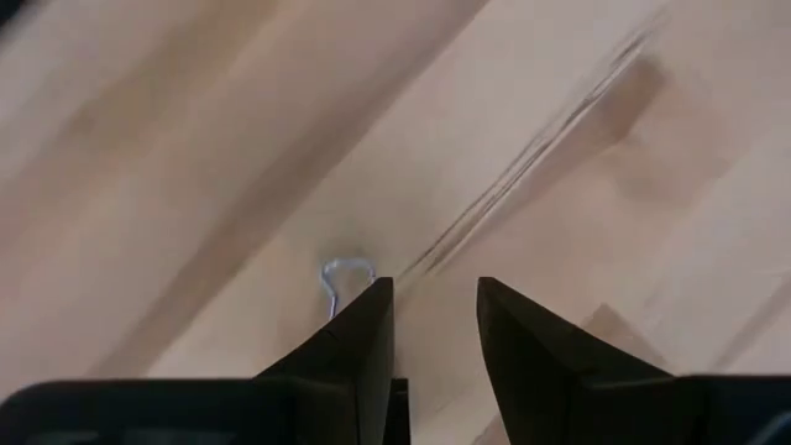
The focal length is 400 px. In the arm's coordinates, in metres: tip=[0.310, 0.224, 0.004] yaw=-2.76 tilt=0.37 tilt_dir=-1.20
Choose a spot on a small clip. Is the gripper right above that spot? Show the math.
Small clip: at (342, 278)
Spot straight below the gripper: (439, 286)
Gap right in the image ≈ -0.028 m
Gap up in the image ≈ 0.002 m
Image right, in the arm's axes = (cos(yaw), sin(yaw)) = (cos(-2.76), sin(-2.76)) = (-0.928, -0.372)
Image up, in the arm's axes = (-sin(yaw), cos(yaw)) = (0.372, -0.928)
Move = gap right × image right + gap up × image up = -0.028 × (-0.928, -0.372) + 0.002 × (0.372, -0.928) = (0.027, 0.009) m
New position = tip + move = (0.310, 0.224) + (0.027, 0.009) = (0.337, 0.233) m
Length of the move = √(0.027² + 0.009²) = 0.028 m
Lined up (within 0.02 m)? 0.028 ≥ 0.02, so no
